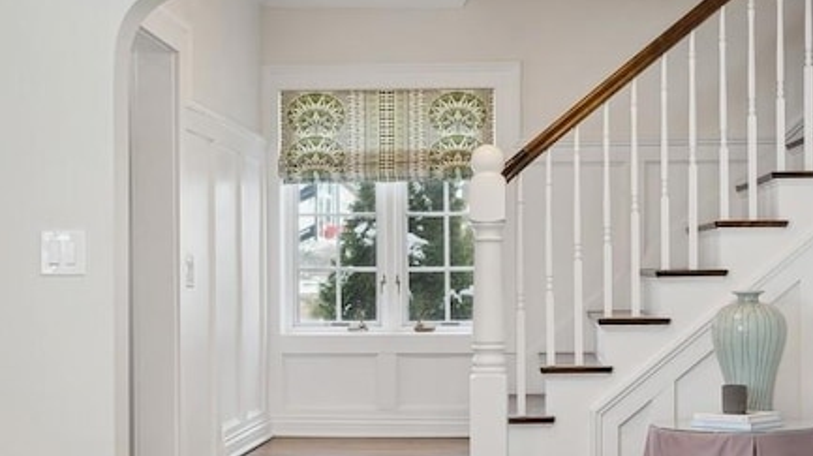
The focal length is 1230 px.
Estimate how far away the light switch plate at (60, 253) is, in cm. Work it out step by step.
Opposite edges: (40, 252), (86, 252)
Real size ≈ 12.1 cm
Apparent size = 86 - 40 = 46 px
Depth = focal length · real size / apparent size = 1230 · 12.1 / 46 = 323.5 cm
